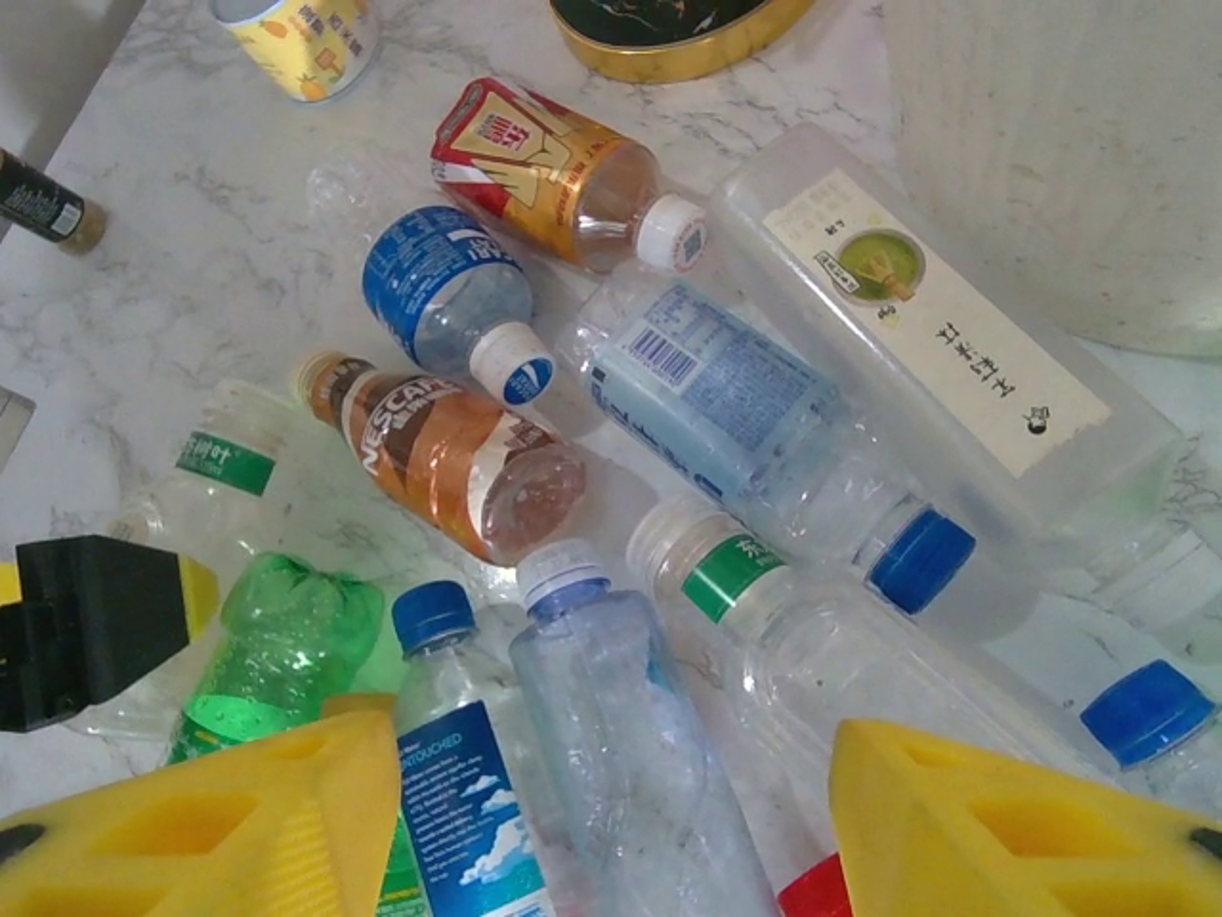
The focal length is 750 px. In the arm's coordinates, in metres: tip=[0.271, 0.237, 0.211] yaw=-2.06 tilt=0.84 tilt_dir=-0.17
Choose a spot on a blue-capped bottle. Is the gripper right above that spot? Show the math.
Blue-capped bottle: at (459, 765)
Spot straight below the gripper: (782, 751)
Gap right in the picture ≈ -0.105 m
Gap up in the picture ≈ -0.006 m
Picture right, in the arm's axes = (cos(yaw), sin(yaw)) = (cos(-2.06), sin(-2.06)) = (-0.470, -0.883)
Picture up, in the arm's axes = (-sin(yaw), cos(yaw)) = (0.883, -0.470)
Move = gap right × picture right + gap up × picture up = -0.105 × (-0.470, -0.883) + (-0.006) × (0.883, -0.470) = (0.044, 0.096) m
New position = tip + move = (0.271, 0.237) + (0.044, 0.096) = (0.315, 0.333) m
Length of the move = √(0.044² + 0.096²) = 0.106 m
Lined up (within 0.02 m)? 0.106 ≥ 0.02, so no
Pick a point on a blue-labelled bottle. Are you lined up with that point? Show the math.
Blue-labelled bottle: at (440, 287)
Spot straight below the gripper: (782, 751)
Gap right in the picture ≈ -0.121 m
Gap up in the picture ≈ 0.175 m
Picture right, in the arm's axes = (cos(yaw), sin(yaw)) = (cos(-2.06), sin(-2.06)) = (-0.470, -0.883)
Picture up, in the arm's axes = (-sin(yaw), cos(yaw)) = (0.883, -0.470)
Move = gap right × picture right + gap up × picture up = -0.121 × (-0.470, -0.883) + 0.175 × (0.883, -0.470) = (0.211, 0.025) m
New position = tip + move = (0.271, 0.237) + (0.211, 0.025) = (0.482, 0.262) m
Length of the move = √(0.211² + 0.025²) = 0.212 m
Lined up (within 0.02 m)? 0.212 ≥ 0.02, so no
